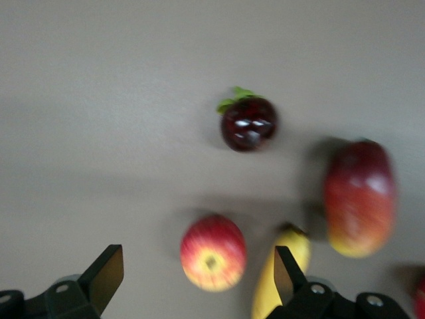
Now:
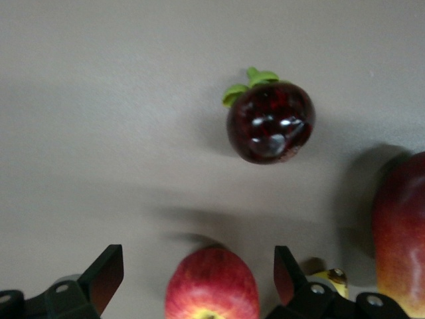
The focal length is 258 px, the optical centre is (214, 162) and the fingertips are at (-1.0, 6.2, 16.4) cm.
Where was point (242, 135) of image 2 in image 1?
[230, 133]
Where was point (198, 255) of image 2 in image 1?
[202, 219]
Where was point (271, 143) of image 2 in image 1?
[250, 138]
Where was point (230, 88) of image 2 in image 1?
[222, 101]
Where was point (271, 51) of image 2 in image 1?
[250, 74]
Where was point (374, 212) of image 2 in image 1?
[324, 184]
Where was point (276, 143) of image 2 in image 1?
[253, 138]
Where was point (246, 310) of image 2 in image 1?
[237, 253]
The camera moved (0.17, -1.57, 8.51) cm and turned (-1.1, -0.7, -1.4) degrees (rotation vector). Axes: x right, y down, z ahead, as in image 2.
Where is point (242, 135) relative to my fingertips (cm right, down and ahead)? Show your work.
Match in image 1: (230, 133)
Lens distortion: small
Corrected for the turn = (230, 133) rotated by (1.1, 0.7, 1.4) degrees = (234, 128)
Disparity in x = 234 - 242 = -8 px, too small to triangulate
Estimated depth ≈ 17.2 cm
Right of the camera = (x - centre x) · depth / focal length = (242 - 214) · 17.2 / 258 = 1.9 cm
Down from the camera = (y - centre y) · depth / focal length = (135 - 162) · 17.2 / 258 = -1.8 cm
Offset = (right, down, depth) - fingertips = (1.9, -1.8, 17.2) - (-1.0, 6.2, 16.4) = (2.9, -8.0, 0.8) cm
If I closed now, would that point be between the fingertips? no
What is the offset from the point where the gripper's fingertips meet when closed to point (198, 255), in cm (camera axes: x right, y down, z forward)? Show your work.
Match in image 1: (202, 219)
Lens distortion: small
Corrected for the turn = (202, 219) rotated by (1.1, 0.7, 1.4) degrees = (204, 214)
Disparity in y = 214 - 255 = -41 px
Pixels from centre = 214 - 162 = 52 px
Depth = (focal length · move down - pixels from centre · move ahead) / disparity = (258 · (-1.57) - 52 · 8.51) / (-41) = (-405.06 - 442.52) / (-41) = -847.58 / (-41) = 20.7 cm
Right of the camera = (x - centre x) · depth / focal length = (198 - 214) · 20.7 / 258 = -1.3 cm
Down from the camera = (y - centre y) · depth / focal length = (255 - 162) · 20.7 / 258 = 7.5 cm
Offset = (right, down, depth) - fingertips = (-1.3, 7.5, 20.7) - (-1.0, 6.2, 16.4) = (-0.3, 1.3, 4.3) cm
If I closed now, would that point be between the fingertips? no
